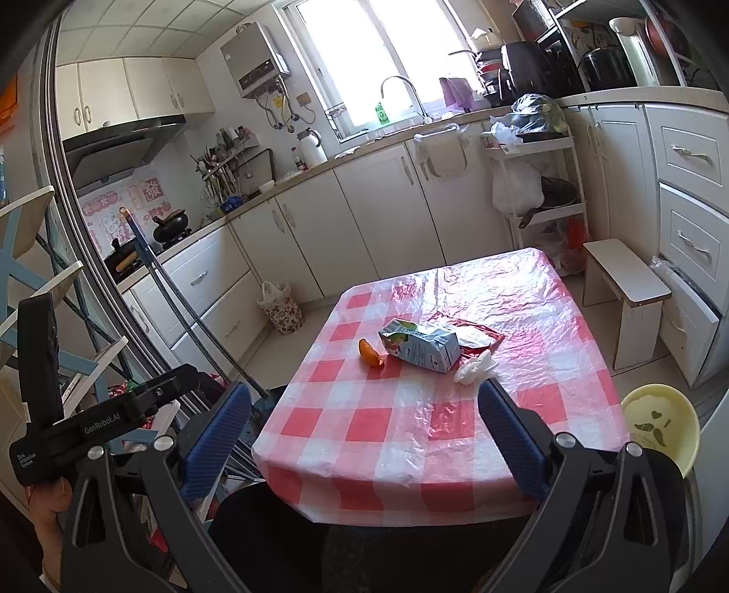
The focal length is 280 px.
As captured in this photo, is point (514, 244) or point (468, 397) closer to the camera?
point (468, 397)

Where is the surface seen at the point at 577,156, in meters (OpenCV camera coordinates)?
(0.864, -0.602, 0.766)

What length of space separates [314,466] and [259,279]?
1532mm

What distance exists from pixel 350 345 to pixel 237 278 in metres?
1.24

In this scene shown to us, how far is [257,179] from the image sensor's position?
1690 millimetres

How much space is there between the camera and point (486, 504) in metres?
0.22

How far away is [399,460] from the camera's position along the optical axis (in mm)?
279

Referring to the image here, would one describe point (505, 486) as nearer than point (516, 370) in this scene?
Yes

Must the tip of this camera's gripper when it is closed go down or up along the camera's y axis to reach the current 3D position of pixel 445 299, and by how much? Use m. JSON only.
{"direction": "up", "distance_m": 0.046}

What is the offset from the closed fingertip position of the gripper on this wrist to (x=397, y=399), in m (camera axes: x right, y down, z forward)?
(0.044, 0.092, 0.238)

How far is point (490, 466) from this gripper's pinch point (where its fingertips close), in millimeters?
203

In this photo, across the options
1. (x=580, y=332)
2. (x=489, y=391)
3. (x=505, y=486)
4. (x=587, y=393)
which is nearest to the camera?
(x=489, y=391)

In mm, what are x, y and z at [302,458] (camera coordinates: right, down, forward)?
(-82, 202, 325)

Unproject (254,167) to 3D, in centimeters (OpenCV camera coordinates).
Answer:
(-77.5, -96.5, 169.6)

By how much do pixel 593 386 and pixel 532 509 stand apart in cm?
15.7

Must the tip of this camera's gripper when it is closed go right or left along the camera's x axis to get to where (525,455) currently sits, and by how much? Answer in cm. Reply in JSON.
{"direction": "right", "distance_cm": 5.0}

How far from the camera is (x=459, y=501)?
22.8cm

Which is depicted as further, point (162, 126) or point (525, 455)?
point (162, 126)

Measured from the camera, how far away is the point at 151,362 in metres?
0.53

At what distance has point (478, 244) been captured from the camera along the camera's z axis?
49.39 inches

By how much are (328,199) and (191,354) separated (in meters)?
1.00

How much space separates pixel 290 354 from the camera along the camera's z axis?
1.42 metres

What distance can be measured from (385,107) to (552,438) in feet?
6.25

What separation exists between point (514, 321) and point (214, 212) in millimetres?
1863

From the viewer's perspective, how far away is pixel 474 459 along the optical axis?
0.800ft

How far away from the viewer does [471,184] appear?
110.0 cm

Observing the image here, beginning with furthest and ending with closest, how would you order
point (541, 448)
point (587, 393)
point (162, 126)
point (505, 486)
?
point (162, 126)
point (587, 393)
point (505, 486)
point (541, 448)
